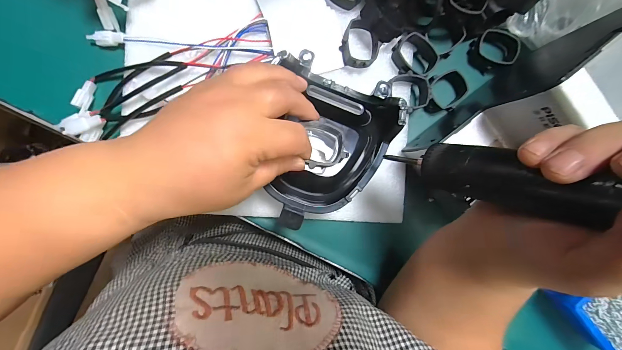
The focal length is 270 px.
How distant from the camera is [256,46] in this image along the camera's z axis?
0.942 ft

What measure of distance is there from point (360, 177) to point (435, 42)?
0.204 meters

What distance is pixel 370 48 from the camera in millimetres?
304

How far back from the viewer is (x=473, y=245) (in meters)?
0.187

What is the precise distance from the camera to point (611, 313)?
29.4cm

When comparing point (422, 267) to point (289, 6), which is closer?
point (422, 267)

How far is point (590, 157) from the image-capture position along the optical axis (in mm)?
120

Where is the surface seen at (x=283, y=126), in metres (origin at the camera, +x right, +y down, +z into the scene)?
(-0.018, -0.032, 0.177)

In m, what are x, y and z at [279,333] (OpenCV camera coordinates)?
(-0.022, 0.112, 0.191)

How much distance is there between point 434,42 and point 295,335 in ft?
1.140

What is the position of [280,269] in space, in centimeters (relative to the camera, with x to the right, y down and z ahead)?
(-2.9, 8.9, 25.6)

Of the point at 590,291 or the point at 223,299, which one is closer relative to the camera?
the point at 590,291

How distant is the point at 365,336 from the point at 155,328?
0.479 feet

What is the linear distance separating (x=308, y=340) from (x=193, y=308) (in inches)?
3.27

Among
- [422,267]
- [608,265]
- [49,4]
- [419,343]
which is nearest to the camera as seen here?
[608,265]

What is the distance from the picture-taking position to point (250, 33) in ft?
0.934

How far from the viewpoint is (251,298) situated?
0.207 metres

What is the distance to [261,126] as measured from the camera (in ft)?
0.546

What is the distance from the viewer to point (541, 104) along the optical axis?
0.632 feet

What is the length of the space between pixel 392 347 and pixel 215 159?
0.626ft

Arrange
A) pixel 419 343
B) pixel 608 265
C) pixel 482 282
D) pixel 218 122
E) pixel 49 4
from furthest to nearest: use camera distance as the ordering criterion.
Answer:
pixel 49 4 > pixel 419 343 > pixel 482 282 > pixel 218 122 > pixel 608 265

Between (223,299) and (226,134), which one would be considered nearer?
(226,134)

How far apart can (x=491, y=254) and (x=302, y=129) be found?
147mm
